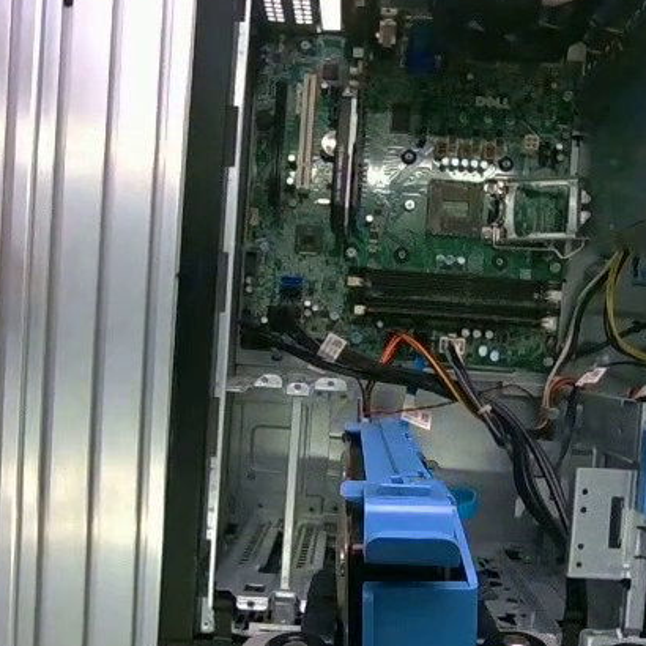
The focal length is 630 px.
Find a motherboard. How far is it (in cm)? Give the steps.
Pixel: (452, 213)
Edges: (397, 328), (430, 20)
Apparent size = sqrt((430 - 397)**2 + (328 - 20)**2) = 310 px
Actual size ~ 21.7 cm
Distance from the camera = focal length * actual size / apparent size = 630 * 21.7 / 310 = 44.1 cm
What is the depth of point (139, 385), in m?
0.499
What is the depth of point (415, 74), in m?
0.475
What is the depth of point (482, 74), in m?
0.476
